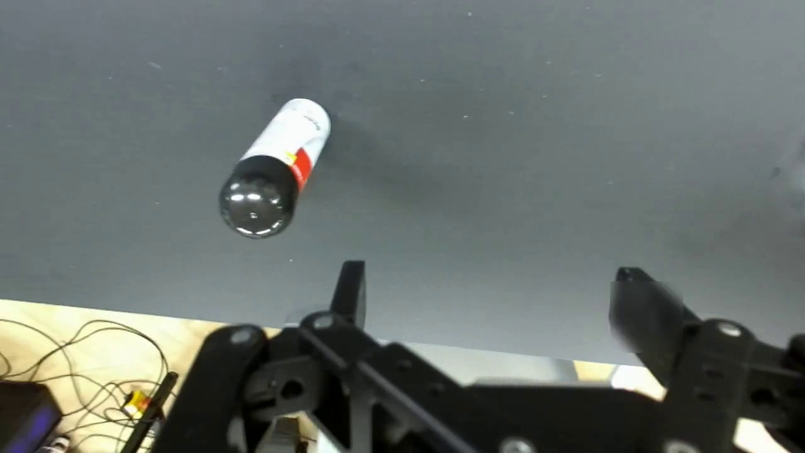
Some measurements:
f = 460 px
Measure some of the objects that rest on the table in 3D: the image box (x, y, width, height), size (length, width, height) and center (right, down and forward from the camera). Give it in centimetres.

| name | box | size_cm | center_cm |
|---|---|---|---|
| white and black bottle | [219, 99, 112, 140] | [4.9, 3.5, 19.1] | [-9.8, -6.3, 39.7] |

